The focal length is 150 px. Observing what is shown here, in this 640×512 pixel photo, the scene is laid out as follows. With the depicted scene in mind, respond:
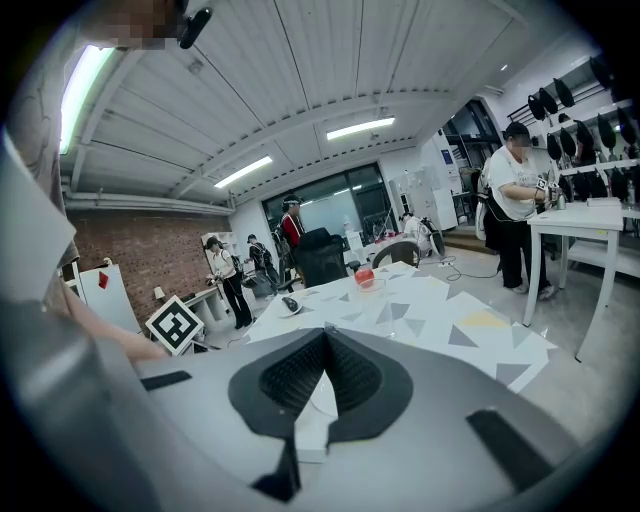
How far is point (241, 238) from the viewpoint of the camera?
13.476 ft

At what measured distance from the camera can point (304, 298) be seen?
2.251ft

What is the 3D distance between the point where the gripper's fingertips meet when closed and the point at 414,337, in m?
0.28

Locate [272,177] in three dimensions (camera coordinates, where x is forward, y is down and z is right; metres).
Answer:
(3.622, -2.010, -1.368)

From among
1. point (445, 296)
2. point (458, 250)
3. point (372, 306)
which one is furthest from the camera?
point (458, 250)

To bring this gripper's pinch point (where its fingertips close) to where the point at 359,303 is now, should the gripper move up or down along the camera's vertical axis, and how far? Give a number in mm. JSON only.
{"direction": "down", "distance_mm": 116}

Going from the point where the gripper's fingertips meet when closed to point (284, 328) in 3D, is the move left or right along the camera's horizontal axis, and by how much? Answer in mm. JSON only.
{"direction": "left", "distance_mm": 127}

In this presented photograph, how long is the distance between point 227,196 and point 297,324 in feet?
14.74

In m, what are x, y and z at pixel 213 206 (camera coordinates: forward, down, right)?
(3.133, -1.158, -2.719)

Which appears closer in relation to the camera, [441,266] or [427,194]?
[441,266]

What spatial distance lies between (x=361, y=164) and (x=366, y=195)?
2.813 ft

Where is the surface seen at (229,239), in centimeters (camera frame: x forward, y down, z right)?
(364.3, -37.9, -253.6)

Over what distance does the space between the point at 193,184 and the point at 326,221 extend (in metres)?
3.13

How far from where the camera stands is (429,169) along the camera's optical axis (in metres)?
3.19

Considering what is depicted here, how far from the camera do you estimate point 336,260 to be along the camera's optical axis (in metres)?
1.46

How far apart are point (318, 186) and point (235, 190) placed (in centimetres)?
224.0

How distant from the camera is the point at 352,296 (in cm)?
55.8

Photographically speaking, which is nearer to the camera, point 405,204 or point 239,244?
point 405,204

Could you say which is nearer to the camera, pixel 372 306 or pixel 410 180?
pixel 372 306

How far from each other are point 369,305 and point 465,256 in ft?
9.44

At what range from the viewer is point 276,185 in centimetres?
378.6

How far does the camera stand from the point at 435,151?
326.4cm

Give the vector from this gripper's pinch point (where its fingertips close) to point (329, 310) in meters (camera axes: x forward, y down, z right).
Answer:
(0.401, 0.145, 0.025)

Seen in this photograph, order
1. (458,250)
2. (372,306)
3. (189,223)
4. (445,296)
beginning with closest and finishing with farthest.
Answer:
(372,306)
(445,296)
(458,250)
(189,223)

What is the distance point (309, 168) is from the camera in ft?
11.95

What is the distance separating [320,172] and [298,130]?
154.3 centimetres

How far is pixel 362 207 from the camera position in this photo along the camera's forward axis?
12.837ft
